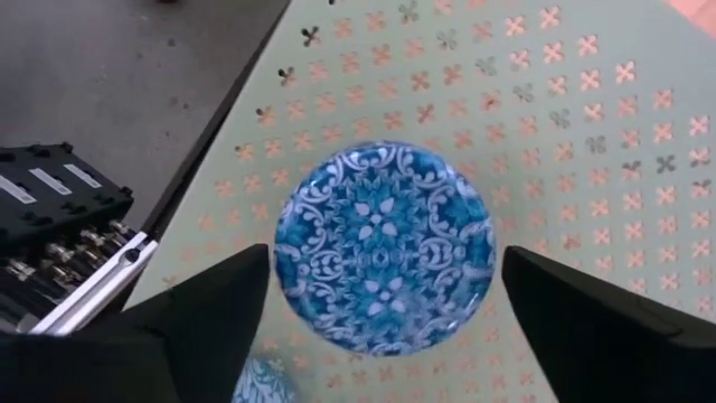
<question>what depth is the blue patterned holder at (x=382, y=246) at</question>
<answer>9.5 cm</answer>
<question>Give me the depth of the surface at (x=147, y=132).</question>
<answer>112.9 cm</answer>
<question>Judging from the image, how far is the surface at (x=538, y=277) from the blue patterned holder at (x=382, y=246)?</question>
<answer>3.9 cm</answer>
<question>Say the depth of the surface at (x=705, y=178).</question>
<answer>12.6 cm</answer>
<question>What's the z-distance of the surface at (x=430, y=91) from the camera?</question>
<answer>12.6 cm</answer>
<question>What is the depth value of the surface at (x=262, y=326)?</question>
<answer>15.0 cm</answer>
